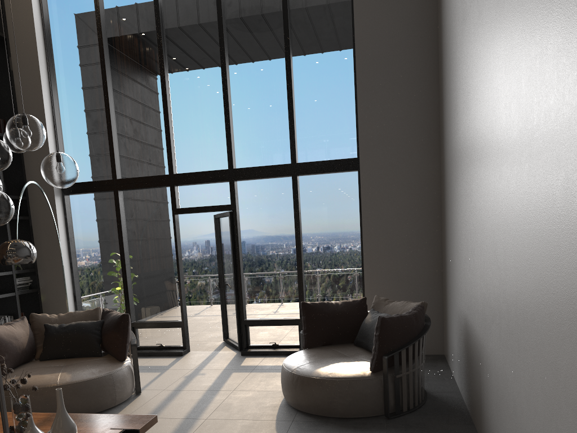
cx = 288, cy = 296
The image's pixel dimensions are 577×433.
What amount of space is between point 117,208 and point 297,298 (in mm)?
2851

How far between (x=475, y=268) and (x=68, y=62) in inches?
250

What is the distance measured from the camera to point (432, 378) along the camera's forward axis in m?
5.28

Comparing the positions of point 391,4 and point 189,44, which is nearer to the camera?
point 391,4

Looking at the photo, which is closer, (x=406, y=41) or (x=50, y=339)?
(x=50, y=339)

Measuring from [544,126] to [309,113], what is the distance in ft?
15.6

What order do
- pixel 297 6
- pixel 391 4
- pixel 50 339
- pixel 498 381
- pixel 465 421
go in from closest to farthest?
pixel 498 381 < pixel 465 421 < pixel 50 339 < pixel 391 4 < pixel 297 6

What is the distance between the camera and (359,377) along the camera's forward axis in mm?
4214

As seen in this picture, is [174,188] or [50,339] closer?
[50,339]

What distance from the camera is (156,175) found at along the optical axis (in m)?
6.91

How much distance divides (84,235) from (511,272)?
6295mm

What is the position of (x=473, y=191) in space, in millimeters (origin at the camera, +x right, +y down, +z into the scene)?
(1388, -788, 3710)

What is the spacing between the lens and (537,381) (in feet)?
7.19

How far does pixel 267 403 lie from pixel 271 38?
4630 millimetres

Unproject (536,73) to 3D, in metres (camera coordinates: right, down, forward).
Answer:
(1.04, -0.93, 2.06)

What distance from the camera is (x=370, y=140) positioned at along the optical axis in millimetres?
6016

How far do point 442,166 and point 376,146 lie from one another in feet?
2.71

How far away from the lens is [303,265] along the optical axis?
21.9 feet

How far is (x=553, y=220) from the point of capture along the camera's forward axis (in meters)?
1.91

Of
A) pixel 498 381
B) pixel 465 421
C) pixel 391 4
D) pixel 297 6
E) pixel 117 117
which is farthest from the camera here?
pixel 117 117

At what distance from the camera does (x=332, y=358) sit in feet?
15.5

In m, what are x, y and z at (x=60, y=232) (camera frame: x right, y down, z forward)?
(-3.27, -0.92, 7.07)

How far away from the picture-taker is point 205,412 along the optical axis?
4.65 metres
